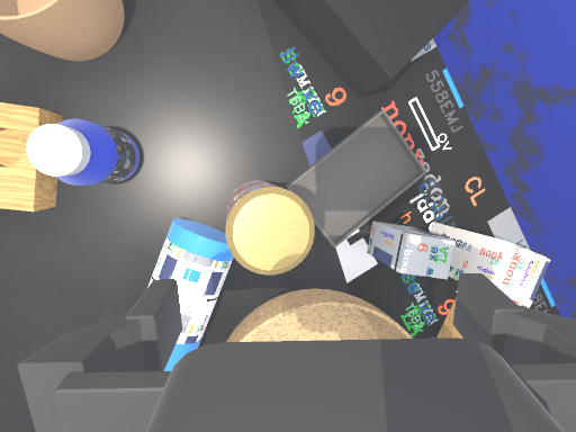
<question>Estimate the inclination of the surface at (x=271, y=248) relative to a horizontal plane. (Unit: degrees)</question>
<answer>~0°.</answer>
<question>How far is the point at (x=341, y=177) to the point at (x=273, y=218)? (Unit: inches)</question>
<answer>~6.1 inches.</answer>
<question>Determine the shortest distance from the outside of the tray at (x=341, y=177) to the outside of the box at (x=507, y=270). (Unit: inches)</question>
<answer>~1.9 inches.</answer>
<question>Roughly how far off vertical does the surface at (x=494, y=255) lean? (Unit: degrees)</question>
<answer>~1°.</answer>
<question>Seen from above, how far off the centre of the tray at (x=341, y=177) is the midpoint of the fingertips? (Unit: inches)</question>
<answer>~3.8 inches.</answer>
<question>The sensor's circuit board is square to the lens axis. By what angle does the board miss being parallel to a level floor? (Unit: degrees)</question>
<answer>~11°.</answer>
